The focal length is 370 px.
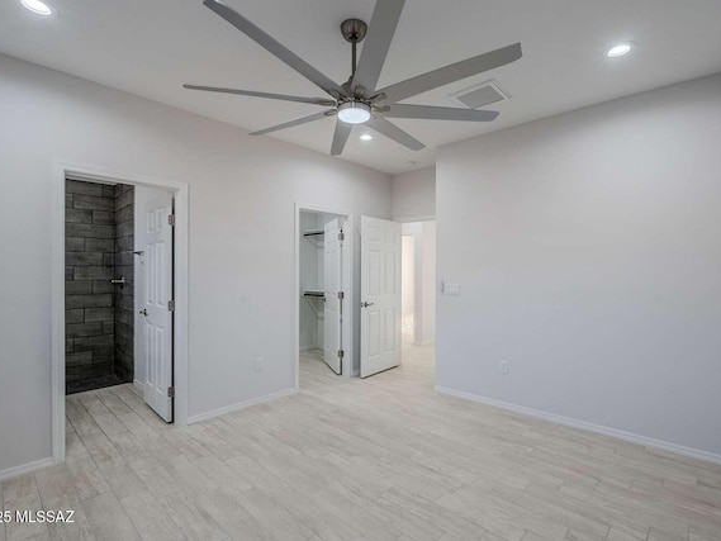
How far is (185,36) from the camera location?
89.9 inches

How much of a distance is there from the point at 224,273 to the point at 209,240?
13.5 inches

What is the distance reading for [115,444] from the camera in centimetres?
298

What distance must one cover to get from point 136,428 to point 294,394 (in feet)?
4.89

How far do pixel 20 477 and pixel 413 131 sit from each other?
4.11 m

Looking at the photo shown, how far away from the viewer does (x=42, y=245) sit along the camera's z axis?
2.67 metres

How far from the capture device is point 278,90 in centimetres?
291

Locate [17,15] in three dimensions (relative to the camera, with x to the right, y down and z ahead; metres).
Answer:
(-1.92, -1.42, 2.13)

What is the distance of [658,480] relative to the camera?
7.92ft

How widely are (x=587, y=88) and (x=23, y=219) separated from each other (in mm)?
4199

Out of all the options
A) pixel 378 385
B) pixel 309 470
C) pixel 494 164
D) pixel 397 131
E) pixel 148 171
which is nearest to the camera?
pixel 397 131

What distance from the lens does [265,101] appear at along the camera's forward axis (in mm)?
3093

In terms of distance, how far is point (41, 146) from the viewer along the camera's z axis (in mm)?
2653

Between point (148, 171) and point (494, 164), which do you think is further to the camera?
point (494, 164)

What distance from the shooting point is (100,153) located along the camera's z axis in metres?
2.90

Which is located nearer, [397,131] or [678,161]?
[397,131]

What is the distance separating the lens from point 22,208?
102 inches

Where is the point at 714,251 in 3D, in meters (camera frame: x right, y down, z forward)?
(2.56, -0.14, 2.62)

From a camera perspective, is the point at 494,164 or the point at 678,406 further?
the point at 494,164

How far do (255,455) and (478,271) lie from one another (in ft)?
8.77

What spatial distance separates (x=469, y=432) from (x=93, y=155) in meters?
3.73

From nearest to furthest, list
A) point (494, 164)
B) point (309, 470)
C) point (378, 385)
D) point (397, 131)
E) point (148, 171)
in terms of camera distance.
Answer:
1. point (397, 131)
2. point (309, 470)
3. point (148, 171)
4. point (494, 164)
5. point (378, 385)

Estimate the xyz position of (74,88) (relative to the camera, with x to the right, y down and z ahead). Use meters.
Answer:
(-2.09, -1.33, 2.78)
